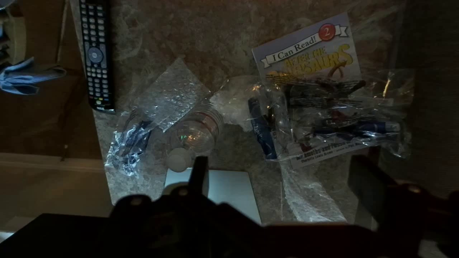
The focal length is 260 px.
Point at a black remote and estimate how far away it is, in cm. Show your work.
Location: (101, 86)
Opposite edges: (84, 57), (110, 55)
Size in the image = √((110 − 84)² + (57 − 55)²) = 26 px
Actual size ≈ 4.7 cm
Depth = focal length × actual size ÷ size in the image = 260 × 4.7 ÷ 26 = 47.0 cm
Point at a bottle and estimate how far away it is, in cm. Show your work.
Location: (193, 133)
Opposite edges: (177, 122), (207, 155)
Size in the image = √((207 − 177)² + (155 − 122)²) = 45 px
Actual size ≈ 6.3 cm
Depth = focal length × actual size ÷ size in the image = 260 × 6.3 ÷ 45 = 36.4 cm
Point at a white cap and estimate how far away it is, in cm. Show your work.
Location: (179, 161)
Opposite edges: (179, 148), (179, 172)
Size in the image = 172 − 148 = 24 px
Actual size ≈ 2.9 cm
Depth = focal length × actual size ÷ size in the image = 260 × 2.9 ÷ 24 = 31.4 cm
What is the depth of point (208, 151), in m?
0.355
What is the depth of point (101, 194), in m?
1.085
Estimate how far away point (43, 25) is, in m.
1.044
